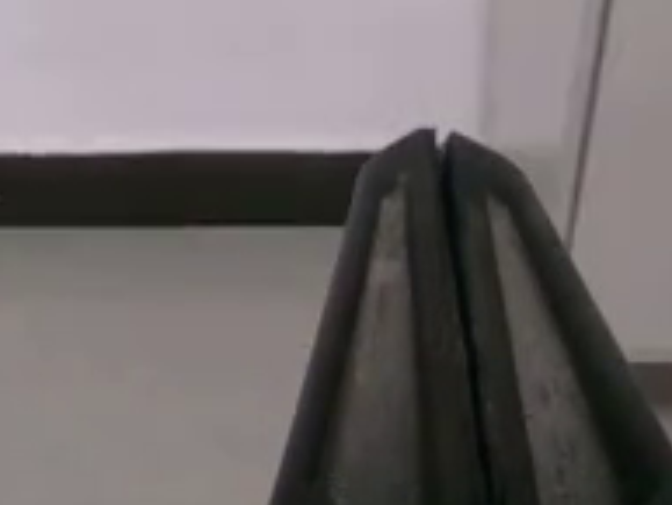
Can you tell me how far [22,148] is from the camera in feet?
3.011

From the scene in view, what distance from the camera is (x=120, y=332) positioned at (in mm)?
887

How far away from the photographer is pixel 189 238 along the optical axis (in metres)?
0.956

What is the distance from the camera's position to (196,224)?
961 mm

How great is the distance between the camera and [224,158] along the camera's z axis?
3.024ft

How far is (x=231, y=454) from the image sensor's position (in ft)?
2.668

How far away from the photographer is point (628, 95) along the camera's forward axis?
1.789ft

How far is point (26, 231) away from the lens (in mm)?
959
